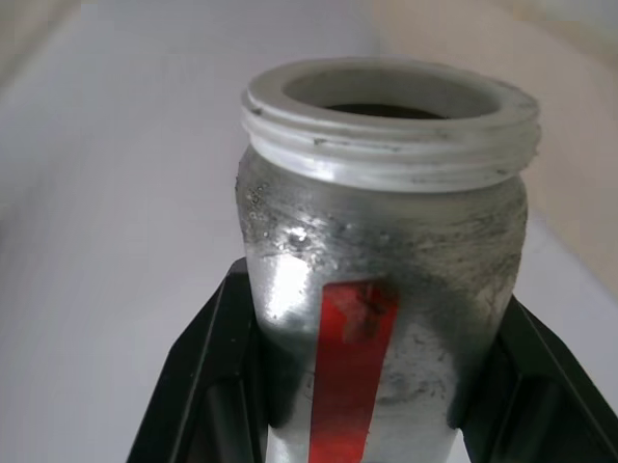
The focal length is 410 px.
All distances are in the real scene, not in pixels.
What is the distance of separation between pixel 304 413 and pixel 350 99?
0.174 ft

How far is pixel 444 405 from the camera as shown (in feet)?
0.218

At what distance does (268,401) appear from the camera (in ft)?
0.239

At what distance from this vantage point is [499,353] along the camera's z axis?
6.5 cm

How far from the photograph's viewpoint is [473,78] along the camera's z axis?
0.215 ft

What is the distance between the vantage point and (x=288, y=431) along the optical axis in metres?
0.072

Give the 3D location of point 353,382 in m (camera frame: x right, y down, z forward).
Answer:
(0.007, 0.023, 0.061)

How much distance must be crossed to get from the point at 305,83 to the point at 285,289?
0.032m

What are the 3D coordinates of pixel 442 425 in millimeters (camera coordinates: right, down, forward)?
(23, 34, 70)

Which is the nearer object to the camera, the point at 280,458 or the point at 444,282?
the point at 444,282

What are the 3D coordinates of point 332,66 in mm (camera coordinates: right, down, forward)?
(4, -27, 67)

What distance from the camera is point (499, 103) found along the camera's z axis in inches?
2.46

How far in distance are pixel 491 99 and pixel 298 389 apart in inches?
2.17

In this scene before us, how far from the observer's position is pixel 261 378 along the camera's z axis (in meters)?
0.069

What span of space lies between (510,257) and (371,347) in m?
0.024

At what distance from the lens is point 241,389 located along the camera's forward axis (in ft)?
0.199

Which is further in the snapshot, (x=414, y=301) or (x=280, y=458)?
(x=280, y=458)

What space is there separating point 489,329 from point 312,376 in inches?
1.12

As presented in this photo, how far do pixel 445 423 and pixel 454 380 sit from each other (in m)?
0.011

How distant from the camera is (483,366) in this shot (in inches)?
2.64
